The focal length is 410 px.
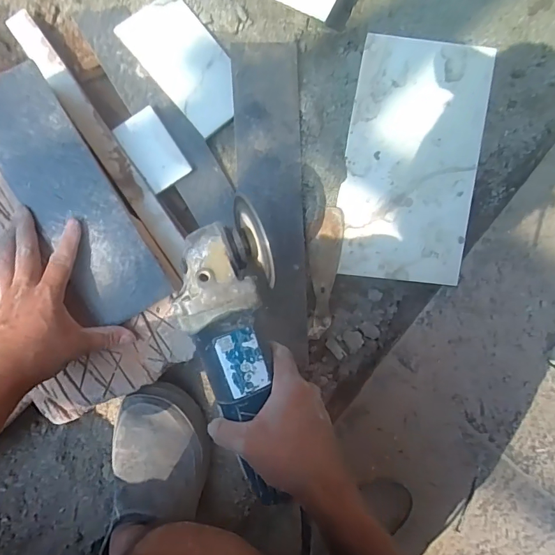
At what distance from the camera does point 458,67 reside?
1.648 ft

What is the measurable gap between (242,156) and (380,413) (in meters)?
0.363

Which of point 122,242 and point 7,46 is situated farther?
point 7,46

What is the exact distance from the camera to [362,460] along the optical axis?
0.522 metres

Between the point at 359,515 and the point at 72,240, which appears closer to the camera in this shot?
the point at 359,515

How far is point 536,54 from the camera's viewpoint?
54.8 centimetres

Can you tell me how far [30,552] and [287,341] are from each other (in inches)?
16.15

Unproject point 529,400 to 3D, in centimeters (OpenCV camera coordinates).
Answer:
(34.8, 17.0, 57.2)

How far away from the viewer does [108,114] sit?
48.1cm

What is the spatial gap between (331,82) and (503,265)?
330mm

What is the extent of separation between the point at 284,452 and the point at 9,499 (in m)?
0.400

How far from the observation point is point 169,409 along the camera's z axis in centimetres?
47.6

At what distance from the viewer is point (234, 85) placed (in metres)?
0.501

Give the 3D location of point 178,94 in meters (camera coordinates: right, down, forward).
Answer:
(-0.118, -0.220, 0.498)

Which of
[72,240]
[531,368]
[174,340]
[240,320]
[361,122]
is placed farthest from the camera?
[531,368]

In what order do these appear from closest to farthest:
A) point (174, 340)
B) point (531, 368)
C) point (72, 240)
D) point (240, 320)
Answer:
point (240, 320) → point (72, 240) → point (174, 340) → point (531, 368)

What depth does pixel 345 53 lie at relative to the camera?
52.8 cm

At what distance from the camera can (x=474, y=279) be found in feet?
1.786

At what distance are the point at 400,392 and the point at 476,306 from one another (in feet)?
0.497

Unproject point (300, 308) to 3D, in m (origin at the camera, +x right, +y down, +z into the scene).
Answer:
(0.028, 0.038, 0.506)

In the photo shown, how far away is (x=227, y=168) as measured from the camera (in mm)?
514

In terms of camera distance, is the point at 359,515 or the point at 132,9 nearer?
the point at 359,515

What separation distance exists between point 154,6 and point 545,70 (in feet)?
1.700
